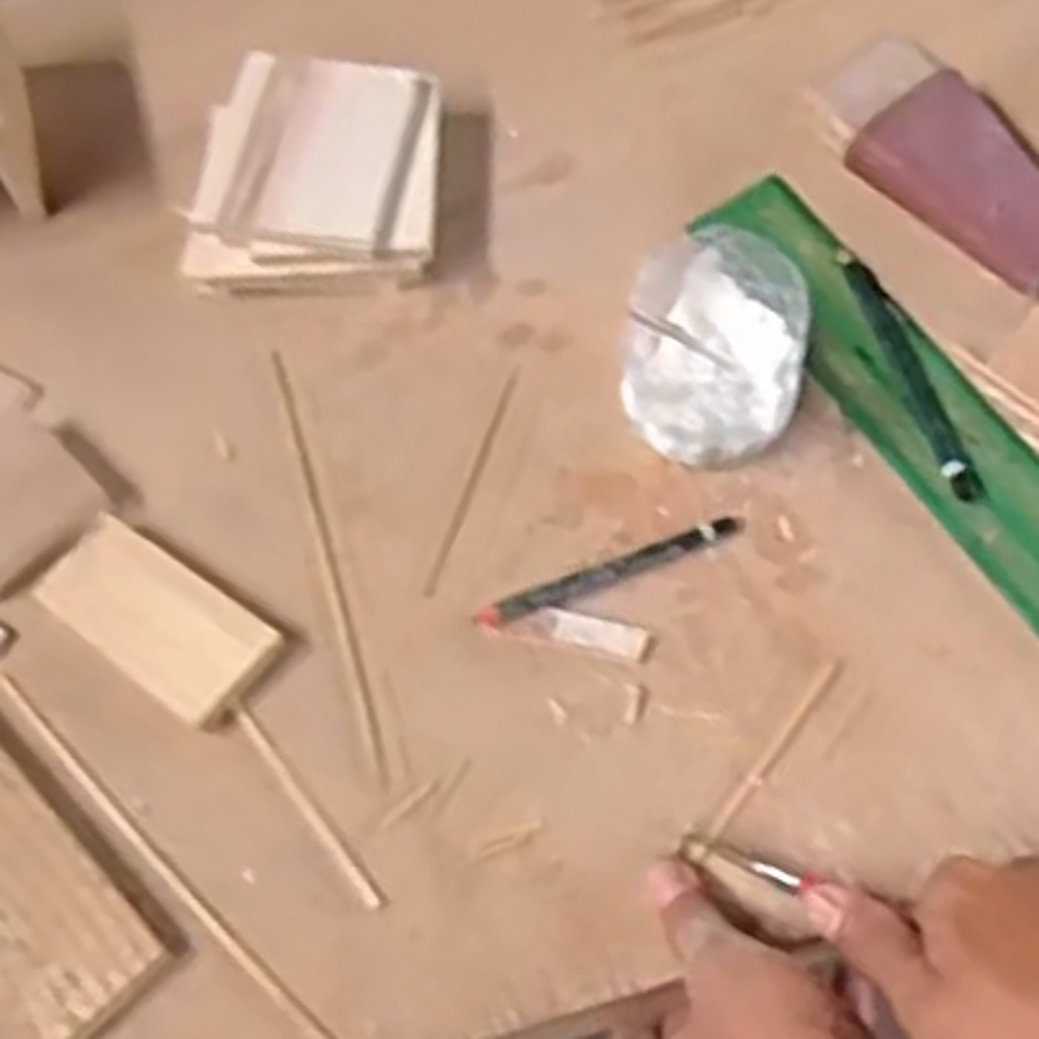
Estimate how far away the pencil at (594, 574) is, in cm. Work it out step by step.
Edge pixels: (479, 623), (742, 525)
True size across the line of sight ≈ 10.5 cm
Size in pixels = √((742 - 479)² + (623 - 525)²) = 281 px
Focal length ≈ 1610 px
Depth = focal length · true size / size in pixels = 1610 · 10.5 / 281 = 60.2 cm
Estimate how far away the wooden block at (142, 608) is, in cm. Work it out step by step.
Edge pixels: (65, 554), (249, 693)
True size across the line of sight ≈ 8.7 cm
Size in pixels = √((249 - 65)² + (693 - 554)²) = 231 px
Depth = focal length · true size / size in pixels = 1610 · 8.7 / 231 = 60.6 cm
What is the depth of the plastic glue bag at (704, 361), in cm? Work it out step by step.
Edge pixels: (715, 224), (715, 469)
True size across the line of sight ≈ 9.4 cm
Size in pixels = 469 - 224 = 245 px
Depth = focal length · true size / size in pixels = 1610 · 9.4 / 245 = 61.8 cm
